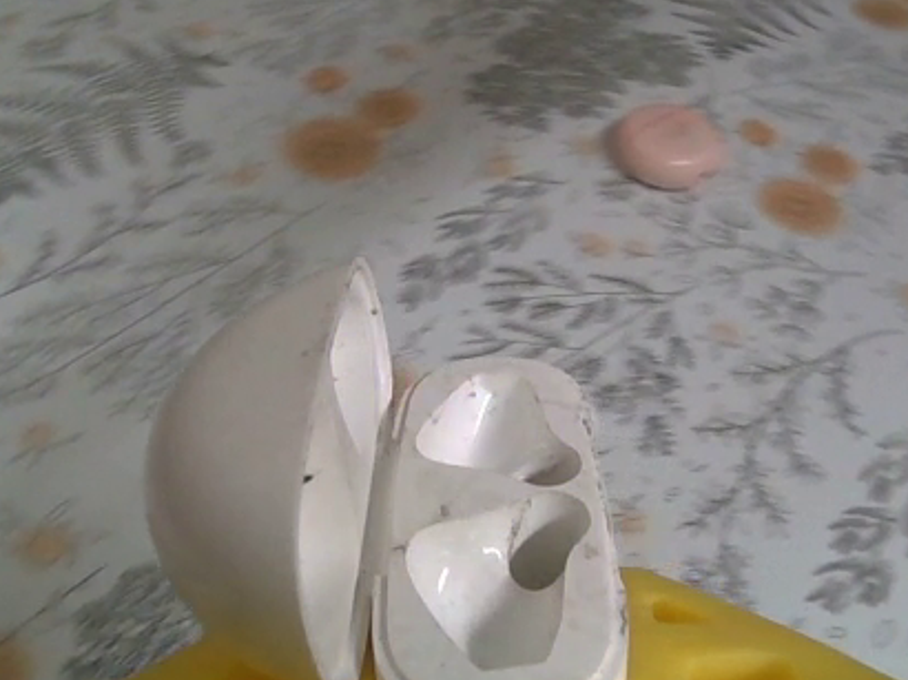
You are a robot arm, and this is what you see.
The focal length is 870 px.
To reach the horizontal middle of the picture, the lid must slide right.
Seen from the camera, the offset of the lid at pixel (x=262, y=455) from the charging case at pixel (x=326, y=512) is 4mm to the left, 5mm up and 2mm back.
